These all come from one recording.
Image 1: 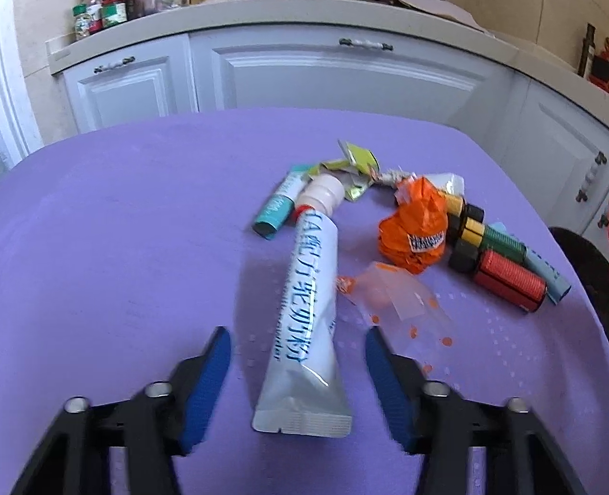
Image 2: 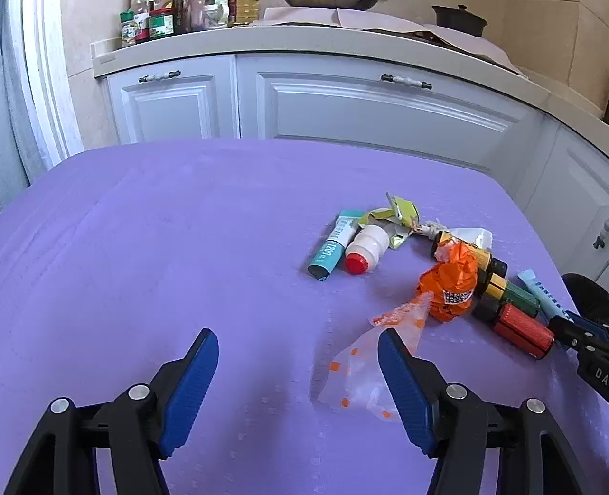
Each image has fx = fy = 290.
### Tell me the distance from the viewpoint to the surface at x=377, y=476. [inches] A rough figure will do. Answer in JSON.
{"answer_in": 4}

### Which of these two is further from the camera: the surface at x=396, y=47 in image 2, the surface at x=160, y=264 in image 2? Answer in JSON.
{"answer": "surface at x=396, y=47 in image 2"}

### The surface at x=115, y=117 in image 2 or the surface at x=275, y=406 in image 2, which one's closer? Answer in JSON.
{"answer": "surface at x=275, y=406 in image 2"}

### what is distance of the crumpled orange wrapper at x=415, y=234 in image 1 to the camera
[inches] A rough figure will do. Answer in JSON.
{"answer_in": 6}

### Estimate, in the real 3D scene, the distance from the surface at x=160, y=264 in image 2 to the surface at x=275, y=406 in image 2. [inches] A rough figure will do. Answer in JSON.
{"answer_in": 6}

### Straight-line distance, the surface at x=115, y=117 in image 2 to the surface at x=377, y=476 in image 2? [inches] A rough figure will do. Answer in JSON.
{"answer_in": 36}

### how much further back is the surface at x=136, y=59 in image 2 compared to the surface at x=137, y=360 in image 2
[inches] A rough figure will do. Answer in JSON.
{"answer_in": 15}

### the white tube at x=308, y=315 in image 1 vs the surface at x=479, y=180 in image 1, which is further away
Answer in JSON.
{"answer": "surface at x=479, y=180 in image 1"}

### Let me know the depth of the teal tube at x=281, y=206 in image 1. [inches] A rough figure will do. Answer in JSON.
{"answer_in": 8}

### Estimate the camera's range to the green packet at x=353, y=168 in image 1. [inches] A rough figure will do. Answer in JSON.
{"answer_in": 8}

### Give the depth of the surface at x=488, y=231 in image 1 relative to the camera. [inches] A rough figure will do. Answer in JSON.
{"answer_in": 7}

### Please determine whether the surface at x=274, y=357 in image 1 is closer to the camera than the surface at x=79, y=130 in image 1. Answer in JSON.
{"answer": true}

